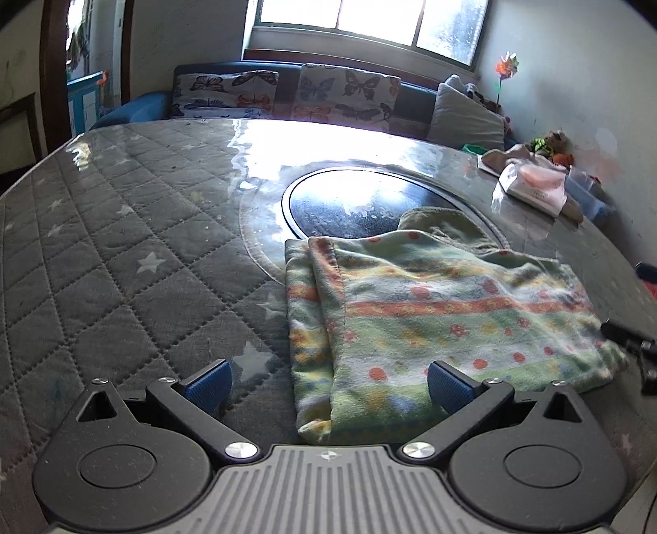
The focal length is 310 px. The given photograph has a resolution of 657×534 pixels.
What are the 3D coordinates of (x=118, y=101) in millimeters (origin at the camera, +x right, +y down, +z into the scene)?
(-2498, -2182, 2429)

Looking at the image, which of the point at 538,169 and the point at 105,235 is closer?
the point at 105,235

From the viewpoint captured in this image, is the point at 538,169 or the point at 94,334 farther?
the point at 538,169

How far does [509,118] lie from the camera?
1.934 metres

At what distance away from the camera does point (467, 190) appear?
428 millimetres

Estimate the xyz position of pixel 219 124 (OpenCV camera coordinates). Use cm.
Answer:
(-20.5, -29.8, 47.6)

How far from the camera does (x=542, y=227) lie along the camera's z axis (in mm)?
403

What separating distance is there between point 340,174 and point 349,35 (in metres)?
2.527

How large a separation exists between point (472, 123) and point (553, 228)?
1720 mm

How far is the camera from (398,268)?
8.87 inches

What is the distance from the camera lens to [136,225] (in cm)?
23.8

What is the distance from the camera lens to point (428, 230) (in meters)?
0.288

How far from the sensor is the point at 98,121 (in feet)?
3.030

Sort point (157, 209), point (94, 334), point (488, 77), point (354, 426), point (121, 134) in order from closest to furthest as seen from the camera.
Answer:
point (354, 426) → point (94, 334) → point (157, 209) → point (121, 134) → point (488, 77)

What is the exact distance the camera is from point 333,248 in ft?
0.736

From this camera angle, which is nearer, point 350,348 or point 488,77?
point 350,348

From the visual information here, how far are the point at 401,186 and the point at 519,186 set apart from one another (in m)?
0.257

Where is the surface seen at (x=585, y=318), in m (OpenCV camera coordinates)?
(0.255, 0.032, 0.225)

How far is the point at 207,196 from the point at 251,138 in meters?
0.208

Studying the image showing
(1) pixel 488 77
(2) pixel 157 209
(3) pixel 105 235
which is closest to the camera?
(3) pixel 105 235

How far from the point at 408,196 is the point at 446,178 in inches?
5.13

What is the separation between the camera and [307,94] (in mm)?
1530

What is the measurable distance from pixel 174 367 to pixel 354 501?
0.476 ft
